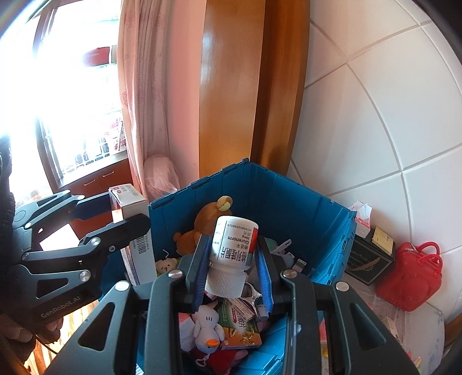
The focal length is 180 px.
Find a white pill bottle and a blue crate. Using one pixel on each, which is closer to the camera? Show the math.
White pill bottle: at (231, 248), depth ≈ 10.2 cm
Blue crate: at (289, 196), depth ≈ 54.3 cm
Compare the depths: 10.2 < 54.3
Answer: white pill bottle
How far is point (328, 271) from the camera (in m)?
0.274
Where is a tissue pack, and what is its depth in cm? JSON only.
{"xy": [361, 216], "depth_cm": 48.3}
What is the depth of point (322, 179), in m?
0.638
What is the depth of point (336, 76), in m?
0.426
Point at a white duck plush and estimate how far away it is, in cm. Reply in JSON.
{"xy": [208, 326], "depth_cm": 27.9}
